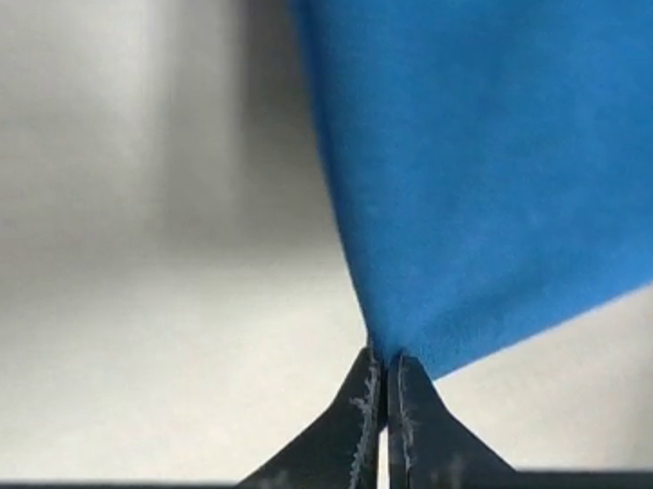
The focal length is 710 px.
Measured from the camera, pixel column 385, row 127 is 15.5 cm away.
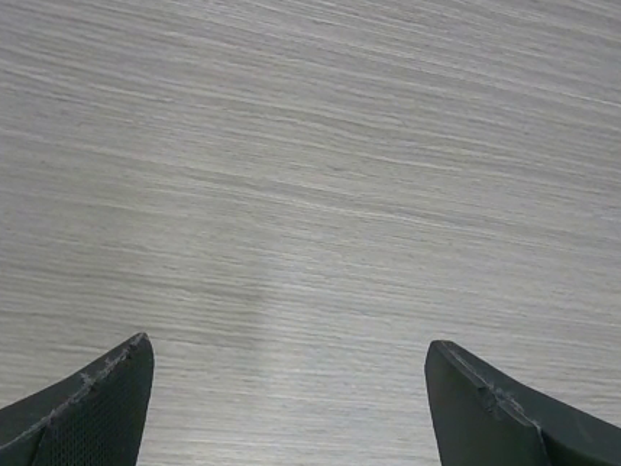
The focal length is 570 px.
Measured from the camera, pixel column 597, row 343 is 38.6 cm away.
